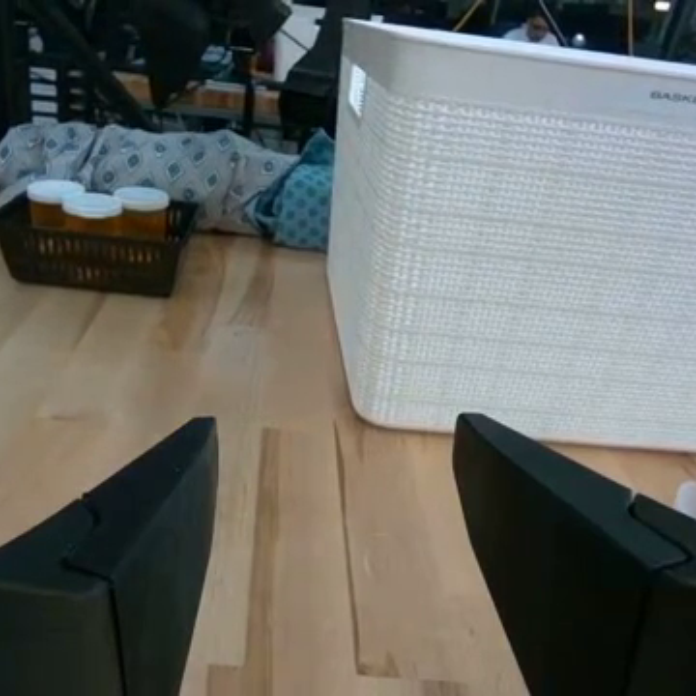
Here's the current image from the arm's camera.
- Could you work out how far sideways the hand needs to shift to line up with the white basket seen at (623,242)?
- Right: 16.0 cm
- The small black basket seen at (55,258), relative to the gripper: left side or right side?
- Left
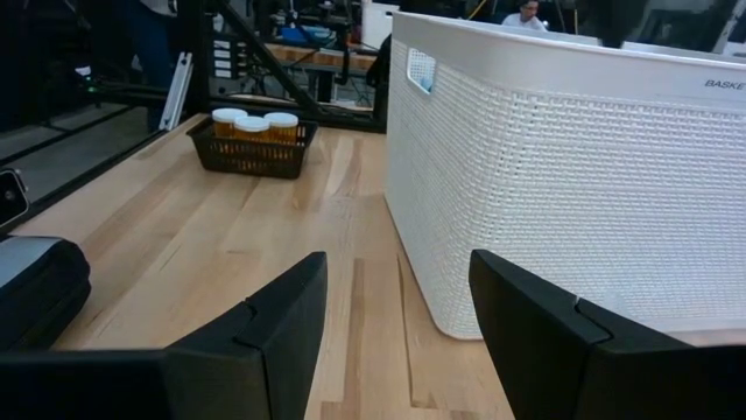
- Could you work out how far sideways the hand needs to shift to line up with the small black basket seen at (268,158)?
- Left: 14.1 cm
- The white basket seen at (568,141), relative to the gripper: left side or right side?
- Right
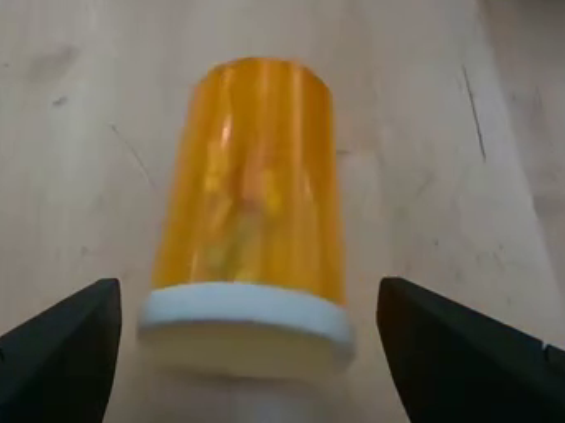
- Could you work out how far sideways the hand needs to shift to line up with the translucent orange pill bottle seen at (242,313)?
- Left: 0.4 cm
